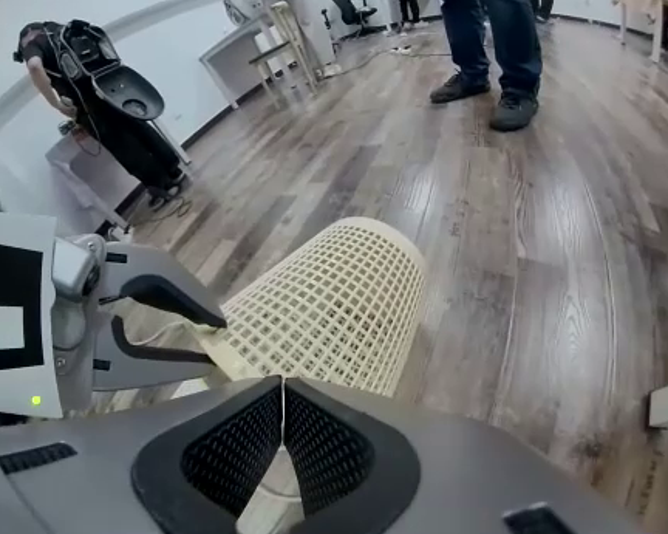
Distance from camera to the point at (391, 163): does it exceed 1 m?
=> Nope
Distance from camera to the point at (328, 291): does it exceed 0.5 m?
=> Nope
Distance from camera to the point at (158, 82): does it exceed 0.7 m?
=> Yep
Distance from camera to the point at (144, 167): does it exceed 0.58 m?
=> Yep
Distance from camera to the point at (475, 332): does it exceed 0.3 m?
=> Yep
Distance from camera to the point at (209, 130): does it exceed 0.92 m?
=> Yep
